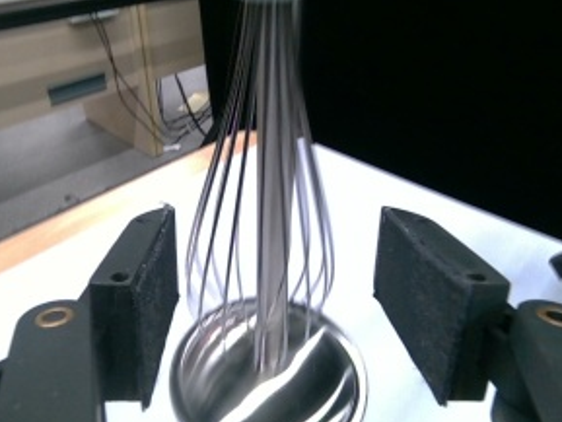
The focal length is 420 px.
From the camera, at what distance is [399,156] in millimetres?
1028

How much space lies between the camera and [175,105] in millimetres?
1966

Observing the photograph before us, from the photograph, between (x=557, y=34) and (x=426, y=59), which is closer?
(x=557, y=34)

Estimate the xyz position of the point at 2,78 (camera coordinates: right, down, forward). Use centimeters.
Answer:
(-84.1, -40.2, 119.0)

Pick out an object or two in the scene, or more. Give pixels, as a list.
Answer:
- whisk [259, 199]

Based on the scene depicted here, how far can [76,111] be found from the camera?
2086 mm

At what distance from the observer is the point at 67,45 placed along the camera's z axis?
4.224ft

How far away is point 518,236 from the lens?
0.47 metres

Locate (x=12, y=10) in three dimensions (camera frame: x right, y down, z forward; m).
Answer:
(-0.589, -0.442, 0.867)

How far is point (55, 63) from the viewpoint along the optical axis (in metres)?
1.28

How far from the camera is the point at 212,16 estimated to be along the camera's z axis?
49.42 inches

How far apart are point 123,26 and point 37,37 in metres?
0.29

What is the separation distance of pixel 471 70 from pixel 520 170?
0.723 ft

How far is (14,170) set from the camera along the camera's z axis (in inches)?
64.63

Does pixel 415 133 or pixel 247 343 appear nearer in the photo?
pixel 247 343

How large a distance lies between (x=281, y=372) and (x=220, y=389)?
0.05 meters

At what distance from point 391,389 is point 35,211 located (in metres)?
1.48
